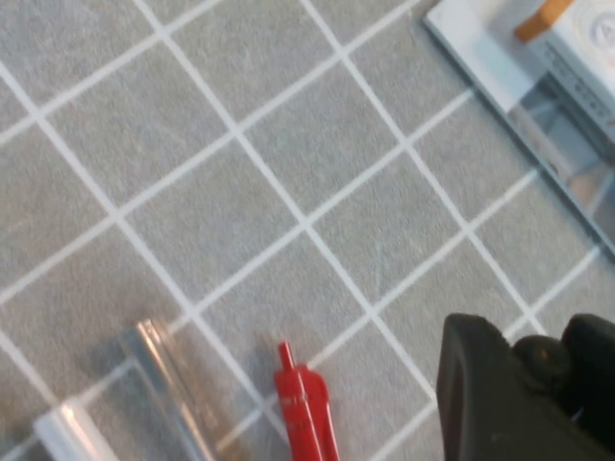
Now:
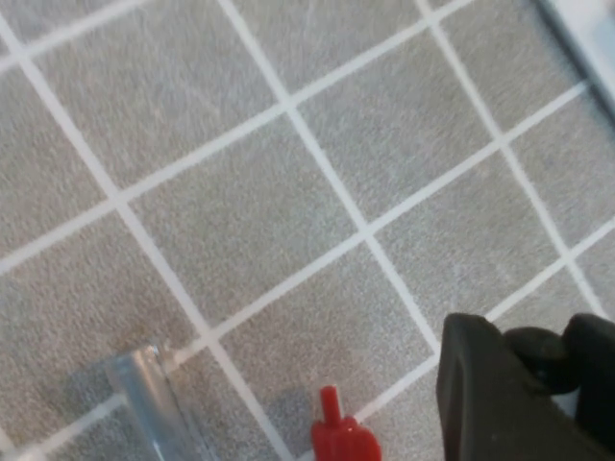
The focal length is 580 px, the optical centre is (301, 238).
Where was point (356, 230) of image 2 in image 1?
[297, 223]
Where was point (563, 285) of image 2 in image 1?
[466, 252]
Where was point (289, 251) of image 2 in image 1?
[248, 243]
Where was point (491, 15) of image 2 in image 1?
[391, 46]
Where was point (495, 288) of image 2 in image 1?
[410, 257]
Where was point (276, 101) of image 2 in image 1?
[227, 130]
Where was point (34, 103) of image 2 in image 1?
[47, 151]
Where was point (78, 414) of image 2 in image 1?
[102, 375]
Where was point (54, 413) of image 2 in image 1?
[85, 375]
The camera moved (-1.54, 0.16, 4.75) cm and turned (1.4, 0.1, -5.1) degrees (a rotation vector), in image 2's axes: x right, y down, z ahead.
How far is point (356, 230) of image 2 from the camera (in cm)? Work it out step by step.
Same point in image 1: (297, 223)
Lens distortion: small
Corrected for the turn = (297, 223) rotated by (-1.4, -0.1, 5.1) degrees = (297, 237)
Shift in x = 297 - 356 = -59 px
Pixels from centre = 297 - 301 = -4 px
Depth = (focal length * move right - pixels from centre * move ahead) / shift = (580 * (-1.54) - (-4) * 4.75) / (-59) = (-893.2 - (-19)) / (-59) = -874.2 / (-59) = 14.8 cm
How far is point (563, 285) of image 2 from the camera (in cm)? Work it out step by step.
Same point in image 1: (466, 252)
Lens distortion: small
Corrected for the turn = (466, 252) rotated by (-1.4, -0.1, 5.1) degrees = (463, 281)
Shift in x = 463 - 563 = -100 px
Pixels from centre = 463 - 301 = 162 px
Depth = (focal length * move right - pixels from centre * move ahead) / shift = (580 * (-1.54) - 162 * 4.75) / (-100) = (-893.2 - 769.5) / (-100) = -1662.7 / (-100) = 16.6 cm
